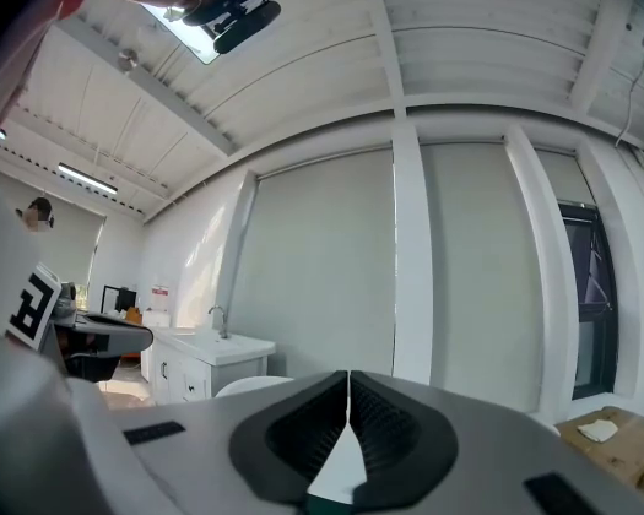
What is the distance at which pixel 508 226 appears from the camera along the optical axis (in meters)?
0.896

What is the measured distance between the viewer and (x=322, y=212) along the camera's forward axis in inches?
61.65

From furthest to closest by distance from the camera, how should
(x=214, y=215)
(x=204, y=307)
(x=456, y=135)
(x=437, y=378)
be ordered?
(x=214, y=215) → (x=204, y=307) → (x=456, y=135) → (x=437, y=378)

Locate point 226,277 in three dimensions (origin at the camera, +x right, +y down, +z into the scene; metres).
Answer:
(-0.935, 0.181, 1.738)

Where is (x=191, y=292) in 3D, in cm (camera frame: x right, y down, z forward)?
(-141.7, 34.2, 182.1)

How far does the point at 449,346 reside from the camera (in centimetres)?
87.3

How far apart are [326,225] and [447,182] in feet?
3.282

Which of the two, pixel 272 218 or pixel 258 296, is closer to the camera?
pixel 258 296

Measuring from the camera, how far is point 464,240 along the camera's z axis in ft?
3.336

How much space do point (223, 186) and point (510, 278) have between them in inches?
112.89

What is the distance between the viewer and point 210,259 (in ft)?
5.941

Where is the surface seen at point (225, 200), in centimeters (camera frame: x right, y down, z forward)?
(-109.8, -65.3, 201.1)

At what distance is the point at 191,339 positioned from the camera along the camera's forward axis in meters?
1.119

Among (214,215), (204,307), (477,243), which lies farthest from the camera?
(214,215)

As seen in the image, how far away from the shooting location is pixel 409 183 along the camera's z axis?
1180 mm

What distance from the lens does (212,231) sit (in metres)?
1.939

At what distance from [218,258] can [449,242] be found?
1974mm

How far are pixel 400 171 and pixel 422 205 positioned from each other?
34.5 centimetres

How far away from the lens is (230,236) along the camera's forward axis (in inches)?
71.24

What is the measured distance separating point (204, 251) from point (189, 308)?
621 millimetres

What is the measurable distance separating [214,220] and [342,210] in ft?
4.820

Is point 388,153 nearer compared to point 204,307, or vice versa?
point 388,153
